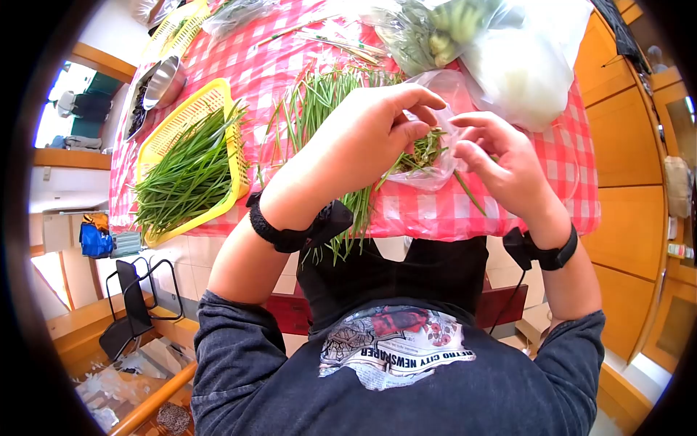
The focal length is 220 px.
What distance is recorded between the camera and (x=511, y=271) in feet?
3.505

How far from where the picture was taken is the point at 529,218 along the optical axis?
0.204m

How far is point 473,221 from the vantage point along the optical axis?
0.345 metres

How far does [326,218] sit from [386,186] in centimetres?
13.1

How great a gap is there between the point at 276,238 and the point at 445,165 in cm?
26.6

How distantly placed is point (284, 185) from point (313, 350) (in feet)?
0.730

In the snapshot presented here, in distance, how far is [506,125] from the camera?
0.182 m

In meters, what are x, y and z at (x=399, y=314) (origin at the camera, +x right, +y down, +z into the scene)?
(0.049, 0.167, 0.353)

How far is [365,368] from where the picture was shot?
22.2cm

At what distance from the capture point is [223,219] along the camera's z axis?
14.37 inches

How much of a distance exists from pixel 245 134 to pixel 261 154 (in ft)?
0.198

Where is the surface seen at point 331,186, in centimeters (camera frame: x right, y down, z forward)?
(-3.3, -2.4, 18.0)

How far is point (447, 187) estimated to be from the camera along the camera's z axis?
34.0 cm

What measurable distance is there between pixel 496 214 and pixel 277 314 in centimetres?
69.4

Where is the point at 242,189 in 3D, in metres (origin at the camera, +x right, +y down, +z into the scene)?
(-0.213, -0.045, 0.324)

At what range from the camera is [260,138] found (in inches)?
13.70

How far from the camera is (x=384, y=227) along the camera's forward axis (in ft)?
1.132
